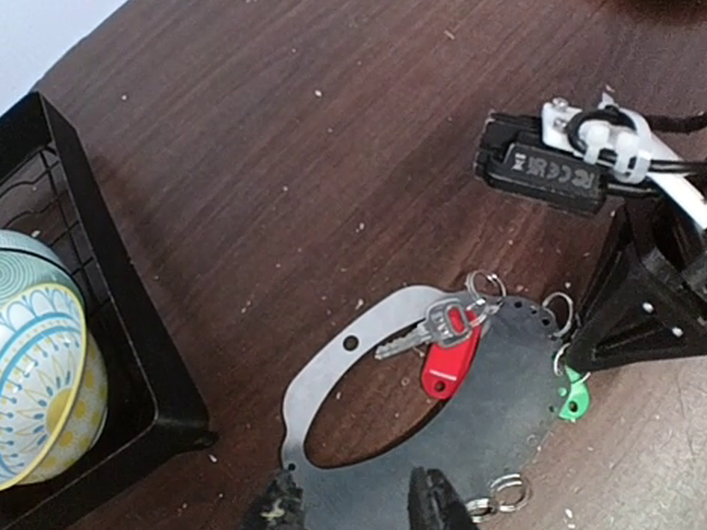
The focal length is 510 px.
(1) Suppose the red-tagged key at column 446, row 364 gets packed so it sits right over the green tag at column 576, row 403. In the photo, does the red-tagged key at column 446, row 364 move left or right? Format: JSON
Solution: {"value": "right"}
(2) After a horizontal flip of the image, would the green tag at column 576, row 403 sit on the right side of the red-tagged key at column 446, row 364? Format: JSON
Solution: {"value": "no"}
